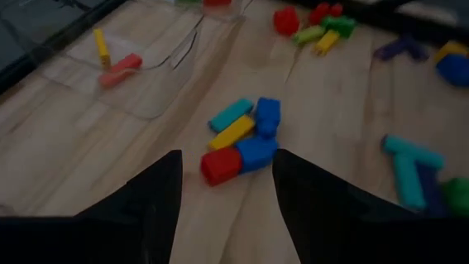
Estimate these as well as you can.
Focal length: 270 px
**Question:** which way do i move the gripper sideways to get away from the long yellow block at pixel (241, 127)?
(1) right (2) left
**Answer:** 2

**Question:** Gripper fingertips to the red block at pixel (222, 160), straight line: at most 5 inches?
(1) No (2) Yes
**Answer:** 1

